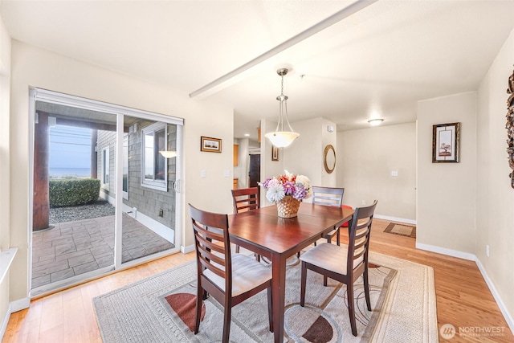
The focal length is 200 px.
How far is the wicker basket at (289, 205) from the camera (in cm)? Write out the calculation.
Edge pixels: (276, 204), (300, 204)
Actual size ≈ 24.4 cm
Apparent size = 300 - 276 = 24 px
Distance = focal length · actual size / apparent size = 200 · 24.4 / 24 = 203.3 cm
